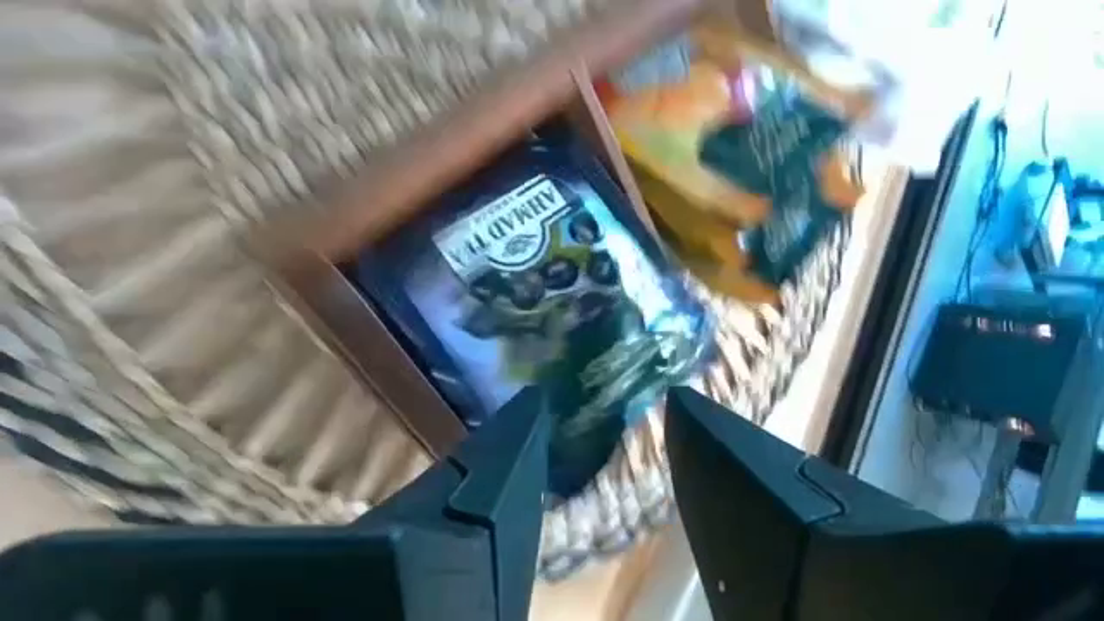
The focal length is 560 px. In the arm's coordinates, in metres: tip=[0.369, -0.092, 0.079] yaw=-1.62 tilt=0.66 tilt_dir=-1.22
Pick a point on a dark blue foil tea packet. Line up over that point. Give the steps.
Dark blue foil tea packet: at (537, 283)
Going straight down, the gripper lands at: (540, 379)
Gap right in the image ≈ 0.002 m
Gap up in the image ≈ 0.022 m
Image right, in the arm's axes = (cos(yaw), sin(yaw)) = (cos(-1.62), sin(-1.62)) = (-0.049, -0.999)
Image up, in the arm's axes = (-sin(yaw), cos(yaw)) = (0.999, -0.049)
Move = gap right × image right + gap up × image up = 0.002 × (-0.049, -0.999) + 0.022 × (0.999, -0.049) = (0.022, -0.003) m
Target = tip + move = (0.369, -0.092) + (0.022, -0.003) = (0.391, -0.095) m
Distance to move = √(0.022² + (-0.003)²) = 0.022 m
Lined up to begin with (within 0.02 m)? 0.022 ≥ 0.02, so no
